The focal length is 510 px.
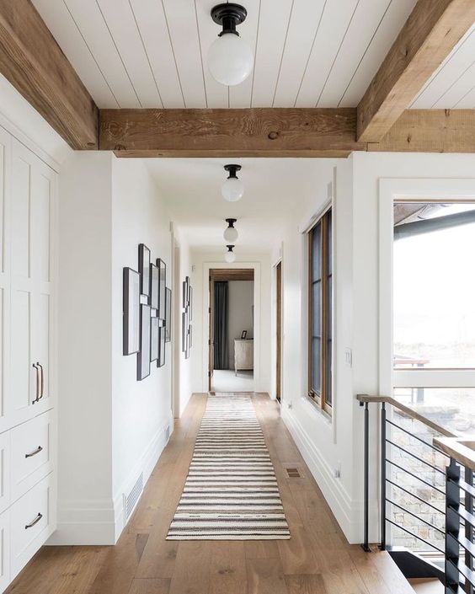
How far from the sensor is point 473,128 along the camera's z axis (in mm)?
2906

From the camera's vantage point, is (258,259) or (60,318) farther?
(258,259)

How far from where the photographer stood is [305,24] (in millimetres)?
2004

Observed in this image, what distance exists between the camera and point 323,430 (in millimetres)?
3734

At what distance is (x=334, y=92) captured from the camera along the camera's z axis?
264 cm

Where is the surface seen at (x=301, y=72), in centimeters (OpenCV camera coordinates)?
(30, -105, 242)

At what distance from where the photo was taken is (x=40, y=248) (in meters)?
2.62

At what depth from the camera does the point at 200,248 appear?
27.6 ft

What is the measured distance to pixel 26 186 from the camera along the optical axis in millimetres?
2445

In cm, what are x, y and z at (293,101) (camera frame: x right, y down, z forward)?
(30, -105, 275)

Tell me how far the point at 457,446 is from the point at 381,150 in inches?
71.1

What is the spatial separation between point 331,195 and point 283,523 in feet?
6.97

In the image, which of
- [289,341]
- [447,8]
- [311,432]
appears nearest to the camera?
[447,8]

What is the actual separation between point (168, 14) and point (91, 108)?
91cm

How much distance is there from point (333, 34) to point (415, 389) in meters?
1.97

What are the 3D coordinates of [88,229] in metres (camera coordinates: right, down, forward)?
(-0.84, -0.38, 2.88)

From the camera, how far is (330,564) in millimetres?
2617

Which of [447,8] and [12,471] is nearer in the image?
[447,8]

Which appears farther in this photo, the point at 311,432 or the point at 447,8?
the point at 311,432

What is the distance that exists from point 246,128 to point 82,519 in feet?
7.68

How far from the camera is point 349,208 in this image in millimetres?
3014

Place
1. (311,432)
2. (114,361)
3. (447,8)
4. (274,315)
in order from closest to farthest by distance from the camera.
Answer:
(447,8) → (114,361) → (311,432) → (274,315)

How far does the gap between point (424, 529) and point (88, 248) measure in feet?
8.56
